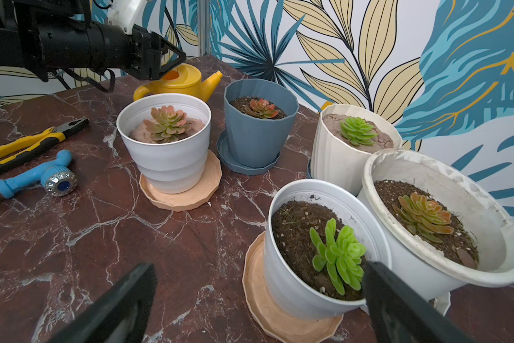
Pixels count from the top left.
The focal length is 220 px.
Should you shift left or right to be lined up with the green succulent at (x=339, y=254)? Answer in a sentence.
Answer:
The answer is right.
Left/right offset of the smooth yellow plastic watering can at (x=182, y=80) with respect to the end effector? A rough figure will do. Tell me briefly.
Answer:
14 centimeters to the left, roughly.
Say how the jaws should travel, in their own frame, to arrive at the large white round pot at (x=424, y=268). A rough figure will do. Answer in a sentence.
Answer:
Move the gripper 16 centimeters to the right, 11 centimeters down and 9 centimeters forward.
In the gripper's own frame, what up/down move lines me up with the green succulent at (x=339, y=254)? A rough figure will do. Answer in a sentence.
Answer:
The gripper's vertical error to the green succulent at (x=339, y=254), expressed in its own frame, is 10 centimeters down.
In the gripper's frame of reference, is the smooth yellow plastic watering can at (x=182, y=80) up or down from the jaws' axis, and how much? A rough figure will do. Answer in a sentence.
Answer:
I'd say 1 centimeter up.
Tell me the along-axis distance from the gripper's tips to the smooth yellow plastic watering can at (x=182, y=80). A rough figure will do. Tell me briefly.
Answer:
About 35 centimeters.
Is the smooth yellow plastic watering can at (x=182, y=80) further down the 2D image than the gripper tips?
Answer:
No.
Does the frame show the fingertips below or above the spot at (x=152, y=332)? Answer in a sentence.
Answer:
The fingertips appear above the spot at (x=152, y=332) in the frame.
